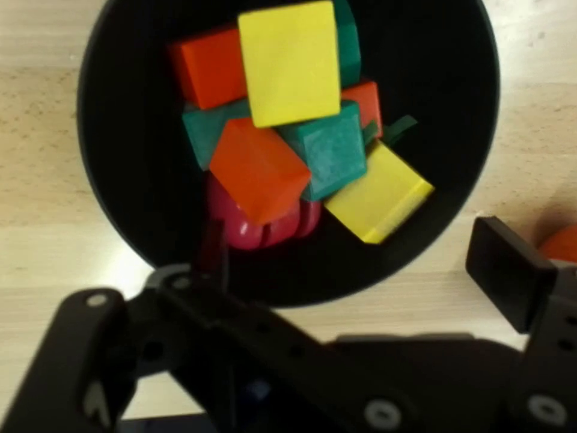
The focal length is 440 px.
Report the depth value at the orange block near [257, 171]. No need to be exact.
~17 cm
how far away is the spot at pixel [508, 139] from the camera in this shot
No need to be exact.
~27 cm
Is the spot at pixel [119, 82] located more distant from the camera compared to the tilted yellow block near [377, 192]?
no
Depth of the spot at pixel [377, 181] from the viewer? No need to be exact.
~21 cm
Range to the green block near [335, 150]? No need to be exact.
~18 cm
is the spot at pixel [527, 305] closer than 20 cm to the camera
yes
